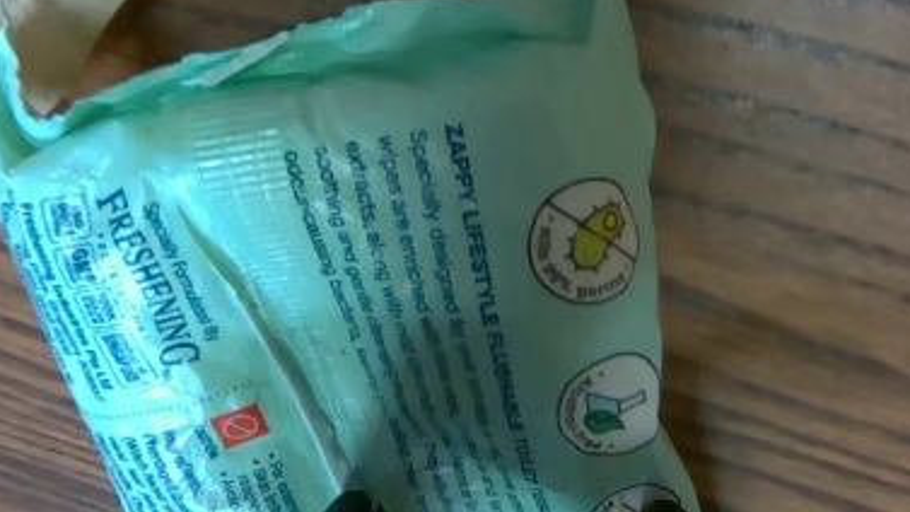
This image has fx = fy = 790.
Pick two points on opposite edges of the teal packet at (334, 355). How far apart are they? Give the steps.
Physical size ≈ 6.6 cm
Edge pixels: (74, 395), (657, 307)
Apparent size = √((657 - 74)² + (395 - 307)²) = 590 px
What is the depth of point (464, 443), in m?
0.087
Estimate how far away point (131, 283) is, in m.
0.082
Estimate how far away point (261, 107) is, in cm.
7.4
